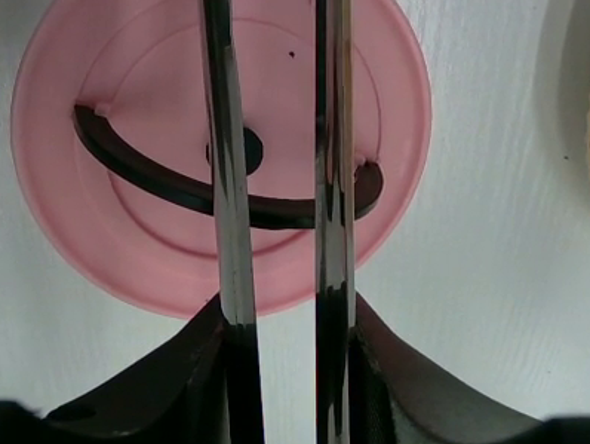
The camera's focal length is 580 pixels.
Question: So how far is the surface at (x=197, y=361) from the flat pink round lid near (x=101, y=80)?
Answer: 88 millimeters

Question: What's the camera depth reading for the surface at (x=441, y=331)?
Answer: 246 millimeters

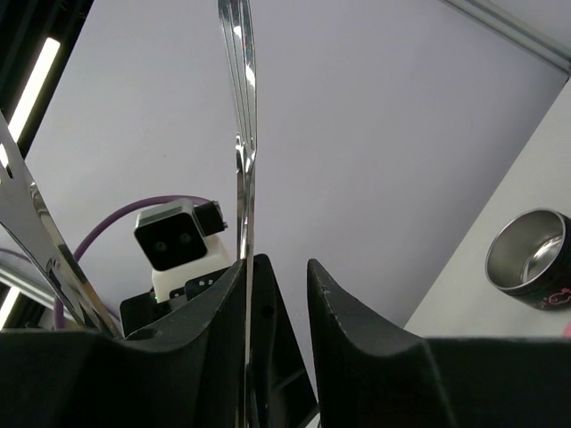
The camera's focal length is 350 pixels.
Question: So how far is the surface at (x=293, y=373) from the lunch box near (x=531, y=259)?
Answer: 445 millimeters

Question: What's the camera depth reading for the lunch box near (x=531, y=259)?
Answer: 488 millimeters

